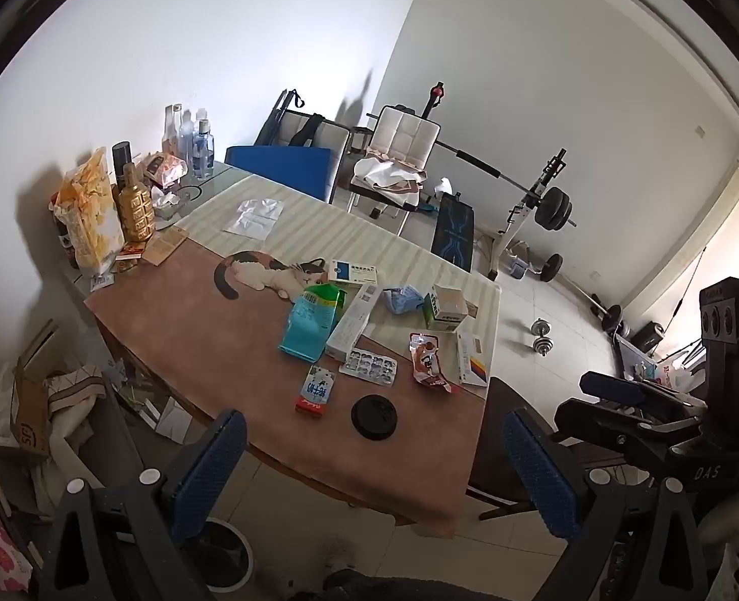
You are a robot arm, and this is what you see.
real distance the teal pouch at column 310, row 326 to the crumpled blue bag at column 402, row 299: 9.3 inches.
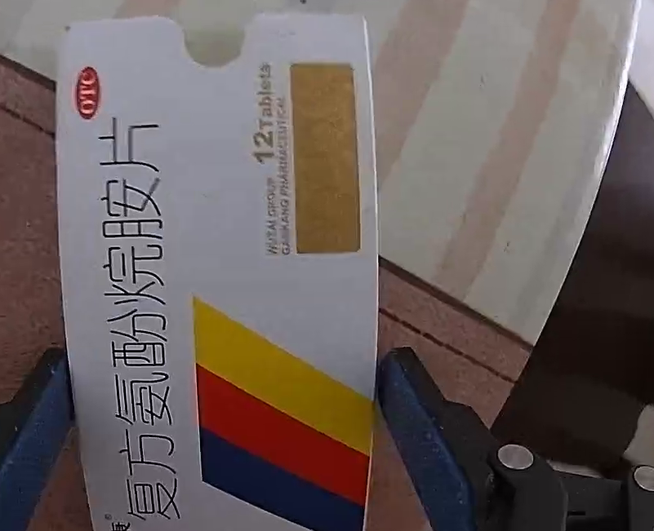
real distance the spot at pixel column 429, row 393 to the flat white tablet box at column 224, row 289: 1.9 inches.
